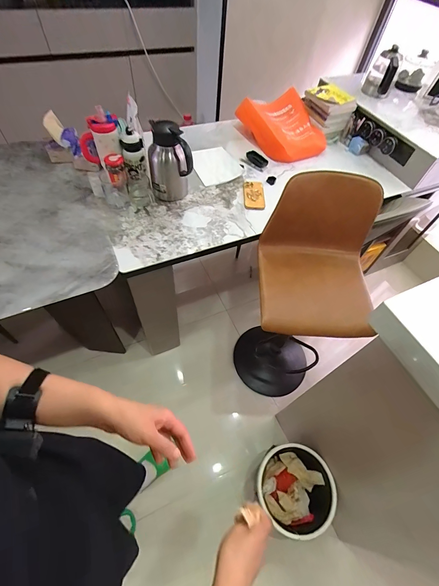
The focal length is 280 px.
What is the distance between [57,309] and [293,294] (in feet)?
3.274

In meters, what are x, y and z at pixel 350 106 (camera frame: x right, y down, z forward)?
(0.638, -0.912, 1.360)

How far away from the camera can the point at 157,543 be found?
43.28 inches

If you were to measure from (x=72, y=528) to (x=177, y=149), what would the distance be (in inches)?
38.22

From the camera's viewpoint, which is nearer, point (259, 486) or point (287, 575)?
point (259, 486)

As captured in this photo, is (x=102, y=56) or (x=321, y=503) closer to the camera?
(x=321, y=503)

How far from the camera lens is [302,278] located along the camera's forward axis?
97.5cm

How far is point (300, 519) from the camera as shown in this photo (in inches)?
39.70

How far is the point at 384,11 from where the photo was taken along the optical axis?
1.915 meters

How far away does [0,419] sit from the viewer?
0.354 meters

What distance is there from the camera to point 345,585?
3.597 ft

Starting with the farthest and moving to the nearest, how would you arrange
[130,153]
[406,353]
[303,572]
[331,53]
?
[331,53]
[303,572]
[130,153]
[406,353]

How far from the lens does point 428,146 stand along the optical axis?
4.420 ft

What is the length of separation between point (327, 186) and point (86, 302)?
3.342 ft

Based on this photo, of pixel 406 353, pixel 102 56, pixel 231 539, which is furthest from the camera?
pixel 102 56

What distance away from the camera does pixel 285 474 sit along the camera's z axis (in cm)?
109.2

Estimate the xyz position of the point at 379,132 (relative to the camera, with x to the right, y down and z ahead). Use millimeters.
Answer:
(760, -762, 1320)

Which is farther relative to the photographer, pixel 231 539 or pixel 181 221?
pixel 181 221

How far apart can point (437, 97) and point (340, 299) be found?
1401mm

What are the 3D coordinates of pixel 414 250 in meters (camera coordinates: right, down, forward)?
(1.433, -0.315, 2.046)

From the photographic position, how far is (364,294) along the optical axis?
3.127ft

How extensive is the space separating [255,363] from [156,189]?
3.263 feet

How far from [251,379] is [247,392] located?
7.3 centimetres
